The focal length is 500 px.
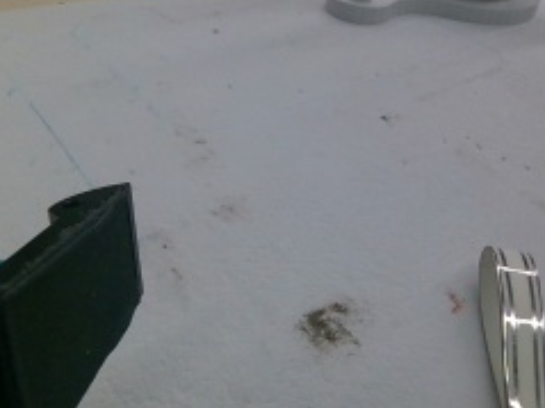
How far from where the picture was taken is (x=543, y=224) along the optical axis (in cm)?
24.2

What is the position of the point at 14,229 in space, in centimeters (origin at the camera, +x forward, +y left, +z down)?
(21.7, 10.7, 1.0)

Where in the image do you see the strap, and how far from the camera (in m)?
[516, 340], 0.172 m

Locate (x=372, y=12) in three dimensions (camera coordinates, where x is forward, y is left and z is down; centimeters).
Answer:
(40.9, -8.6, -16.4)

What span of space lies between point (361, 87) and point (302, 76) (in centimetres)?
4.1

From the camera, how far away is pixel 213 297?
0.20 metres

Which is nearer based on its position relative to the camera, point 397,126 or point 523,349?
point 523,349

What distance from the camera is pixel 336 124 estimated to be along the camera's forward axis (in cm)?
29.5

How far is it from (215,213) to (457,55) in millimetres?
263

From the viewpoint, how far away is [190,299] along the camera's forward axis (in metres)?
0.20

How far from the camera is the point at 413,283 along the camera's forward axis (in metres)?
0.21

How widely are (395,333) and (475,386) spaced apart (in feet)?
0.11

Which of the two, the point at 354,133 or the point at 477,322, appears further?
the point at 354,133

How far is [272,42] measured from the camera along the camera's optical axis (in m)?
0.37

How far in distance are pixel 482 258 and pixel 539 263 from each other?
3.9 cm

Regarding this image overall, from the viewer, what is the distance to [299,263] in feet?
0.70

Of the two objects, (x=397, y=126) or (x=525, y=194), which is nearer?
(x=525, y=194)

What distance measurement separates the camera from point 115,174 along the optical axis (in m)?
0.25
